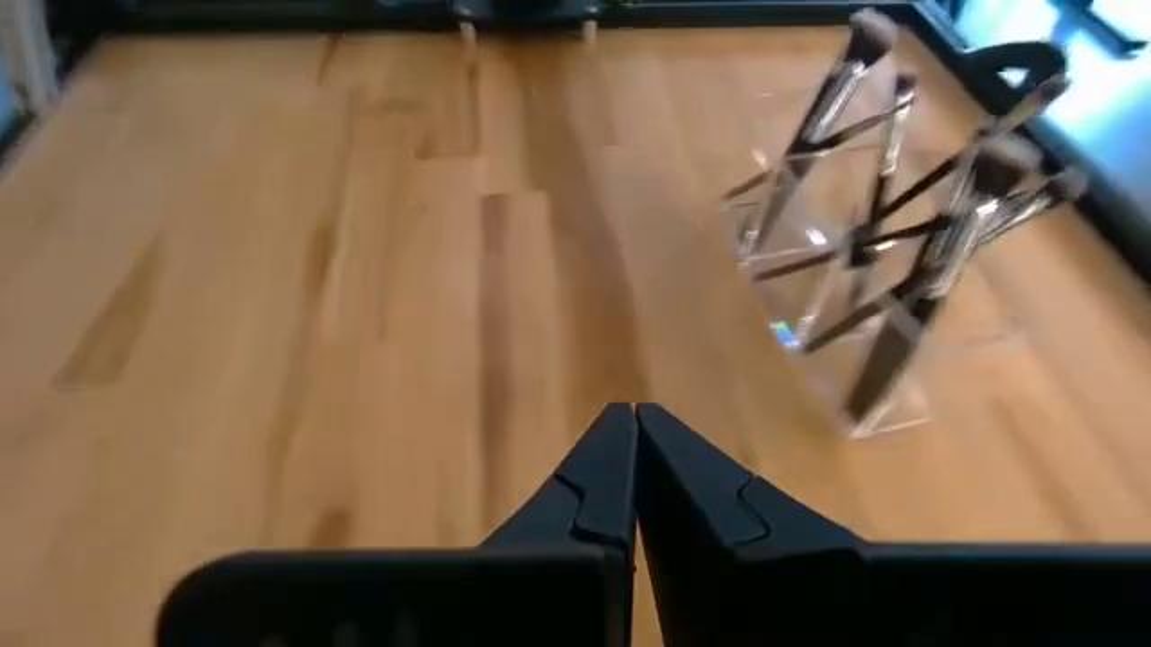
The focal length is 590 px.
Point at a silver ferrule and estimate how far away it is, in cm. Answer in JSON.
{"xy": [849, 72], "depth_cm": 31.5}
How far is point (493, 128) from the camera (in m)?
0.426
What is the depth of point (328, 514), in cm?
25.3
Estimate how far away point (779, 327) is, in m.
0.326
